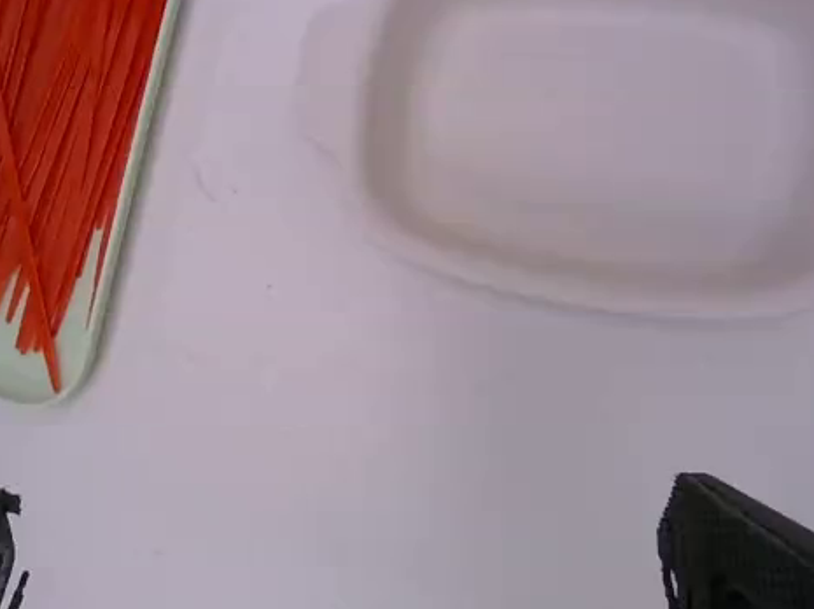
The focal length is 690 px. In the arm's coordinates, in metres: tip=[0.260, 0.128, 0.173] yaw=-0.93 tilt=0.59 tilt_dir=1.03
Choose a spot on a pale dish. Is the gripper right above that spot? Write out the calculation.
Pale dish: pixel (615, 104)
Spot straight below the gripper: (463, 390)
Error right in the picture: about 0.066 m
Error up in the picture: about 0.118 m
Picture right, in the arm's axes = (cos(yaw), sin(yaw)) = (cos(-0.93), sin(-0.93)) = (0.598, -0.802)
Picture up, in the arm's axes = (-sin(yaw), cos(yaw)) = (0.802, 0.598)
Move = error right * picture right + error up * picture up = 0.066 * (0.598, -0.802) + 0.118 * (0.802, 0.598) = (0.134, 0.018) m
New position = tip + move = (0.260, 0.128) + (0.134, 0.018) = (0.394, 0.146) m
Length of the move = sqrt(0.134^2 + 0.018^2) = 0.135 m
Lined up (within 0.02 m)? 0.135 >= 0.02, so no
